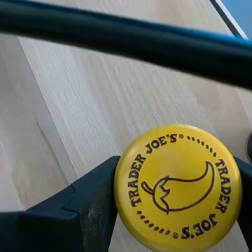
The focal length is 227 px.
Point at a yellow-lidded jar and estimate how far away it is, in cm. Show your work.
Location: (178, 186)
Endpoints: (114, 188), (241, 188)
Size in pixels = 241 − 114 = 127 px
Actual size ≈ 4.5 cm
Depth = focal length × actual size ÷ size in pixels = 227 × 4.5 ÷ 127 = 8.0 cm
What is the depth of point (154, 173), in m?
0.079
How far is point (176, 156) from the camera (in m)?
0.081
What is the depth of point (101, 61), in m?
0.216
